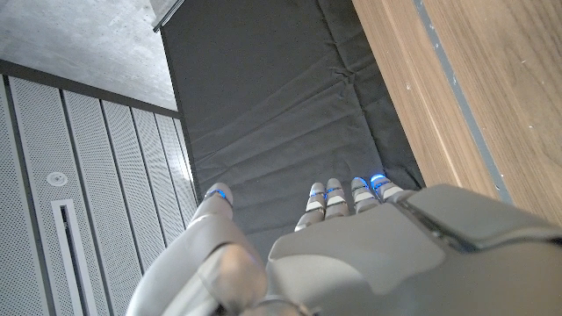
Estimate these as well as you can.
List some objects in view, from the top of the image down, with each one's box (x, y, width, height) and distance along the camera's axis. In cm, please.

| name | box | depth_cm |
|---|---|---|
| wooden panel | [353, 0, 145, 198] | 34.3 |
| black fabric curtain | [162, 0, 262, 258] | 75.2 |

